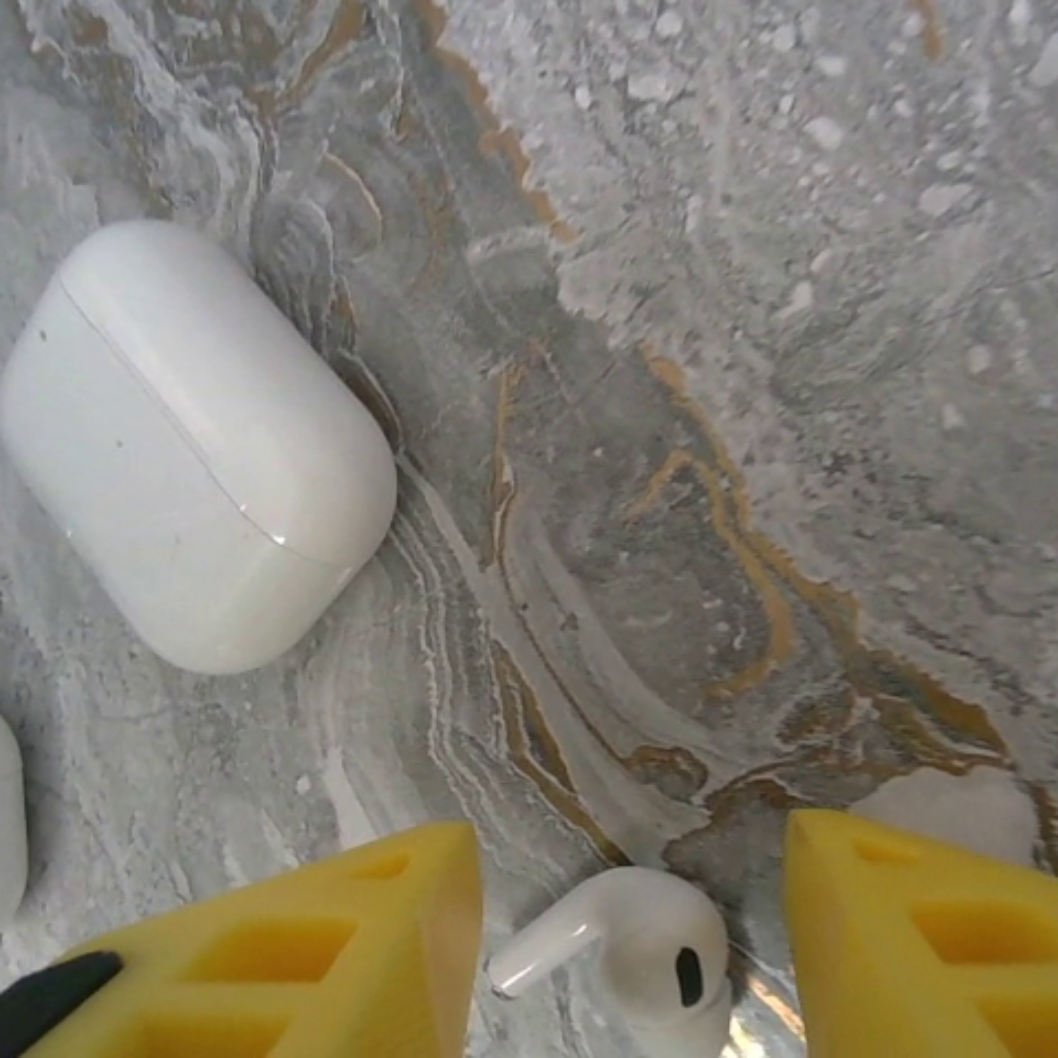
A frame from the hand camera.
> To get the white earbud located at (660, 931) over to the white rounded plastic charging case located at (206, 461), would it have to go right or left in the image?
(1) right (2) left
2
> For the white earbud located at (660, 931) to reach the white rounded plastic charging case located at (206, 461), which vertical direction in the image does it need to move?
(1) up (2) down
1
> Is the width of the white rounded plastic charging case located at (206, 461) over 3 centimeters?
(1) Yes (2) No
1
